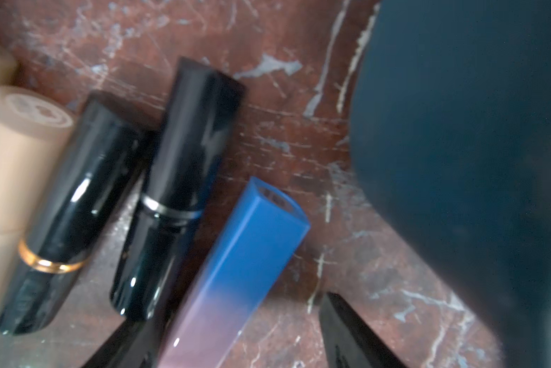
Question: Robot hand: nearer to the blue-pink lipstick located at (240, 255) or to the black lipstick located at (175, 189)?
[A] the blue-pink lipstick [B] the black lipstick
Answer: [A] the blue-pink lipstick

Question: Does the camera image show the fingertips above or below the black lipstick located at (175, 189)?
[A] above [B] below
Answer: [B] below

